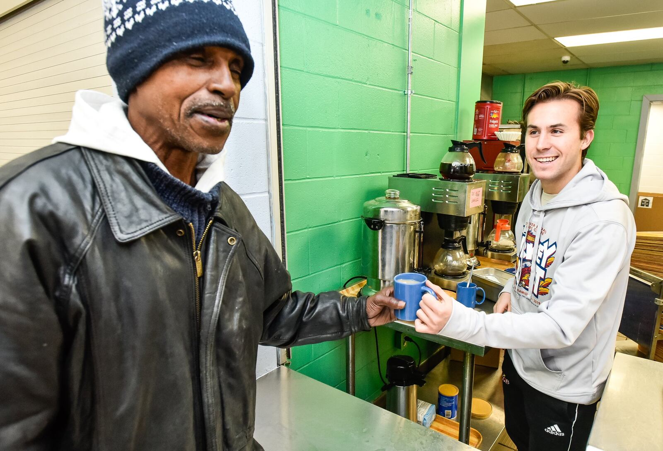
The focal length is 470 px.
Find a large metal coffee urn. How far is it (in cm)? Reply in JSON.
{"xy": [389, 239], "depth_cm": 166.0}
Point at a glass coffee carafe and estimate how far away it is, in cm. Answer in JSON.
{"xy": [451, 258], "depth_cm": 179.1}
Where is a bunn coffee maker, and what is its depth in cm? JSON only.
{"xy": [447, 213], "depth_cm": 173.7}
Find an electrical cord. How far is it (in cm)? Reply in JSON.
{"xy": [378, 361], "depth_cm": 204.2}
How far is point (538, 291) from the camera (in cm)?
132.1
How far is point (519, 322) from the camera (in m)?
1.20
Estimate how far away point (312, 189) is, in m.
1.62
